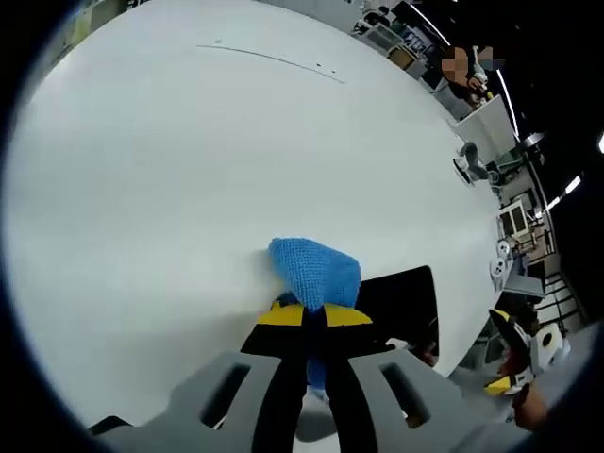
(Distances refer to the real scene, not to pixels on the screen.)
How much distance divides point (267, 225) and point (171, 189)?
0.091m

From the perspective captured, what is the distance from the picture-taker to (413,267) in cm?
23.5

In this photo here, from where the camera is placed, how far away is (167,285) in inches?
4.51

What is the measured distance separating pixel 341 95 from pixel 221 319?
0.364m

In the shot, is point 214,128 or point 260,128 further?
point 260,128

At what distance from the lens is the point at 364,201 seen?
0.229 m

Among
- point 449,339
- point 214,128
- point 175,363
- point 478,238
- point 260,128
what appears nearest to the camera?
point 175,363

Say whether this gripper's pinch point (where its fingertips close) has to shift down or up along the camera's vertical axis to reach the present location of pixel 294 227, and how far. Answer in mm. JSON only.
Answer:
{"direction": "up", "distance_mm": 46}

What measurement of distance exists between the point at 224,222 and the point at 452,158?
0.708 metres

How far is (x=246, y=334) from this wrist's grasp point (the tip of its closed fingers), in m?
0.057

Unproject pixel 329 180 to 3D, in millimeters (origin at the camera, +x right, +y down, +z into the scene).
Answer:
(21, -45, 214)

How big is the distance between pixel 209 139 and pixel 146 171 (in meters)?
0.069

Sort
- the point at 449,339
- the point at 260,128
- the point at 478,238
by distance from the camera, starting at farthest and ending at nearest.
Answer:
the point at 478,238 > the point at 449,339 > the point at 260,128

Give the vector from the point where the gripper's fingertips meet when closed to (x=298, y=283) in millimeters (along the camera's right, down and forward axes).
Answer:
(-4, -14, -8)

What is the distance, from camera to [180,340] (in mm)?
105

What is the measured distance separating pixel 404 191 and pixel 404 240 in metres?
0.083

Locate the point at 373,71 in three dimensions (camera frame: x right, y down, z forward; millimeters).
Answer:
(199, -478, 475)

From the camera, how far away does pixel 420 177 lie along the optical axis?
32.6 centimetres

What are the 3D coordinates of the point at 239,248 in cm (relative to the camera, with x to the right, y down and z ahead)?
(-5.6, 2.1, 15.0)

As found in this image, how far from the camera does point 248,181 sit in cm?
17.1

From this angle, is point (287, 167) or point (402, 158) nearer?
point (287, 167)

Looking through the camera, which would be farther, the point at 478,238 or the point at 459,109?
the point at 459,109

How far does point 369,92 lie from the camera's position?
1.217 ft

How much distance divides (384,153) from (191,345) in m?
0.342

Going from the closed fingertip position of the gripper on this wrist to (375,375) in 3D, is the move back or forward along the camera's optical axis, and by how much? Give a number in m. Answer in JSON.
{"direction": "back", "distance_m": 0.075}

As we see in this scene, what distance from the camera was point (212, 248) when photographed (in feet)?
0.459

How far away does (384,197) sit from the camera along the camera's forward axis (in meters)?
0.250
